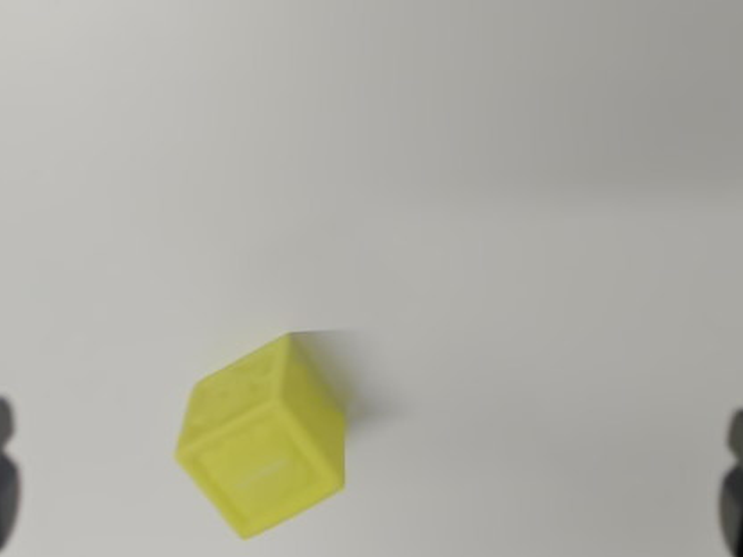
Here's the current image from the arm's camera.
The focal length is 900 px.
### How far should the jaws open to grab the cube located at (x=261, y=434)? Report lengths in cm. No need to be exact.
7 centimetres

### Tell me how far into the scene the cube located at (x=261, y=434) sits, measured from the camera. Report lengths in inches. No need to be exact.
15 inches

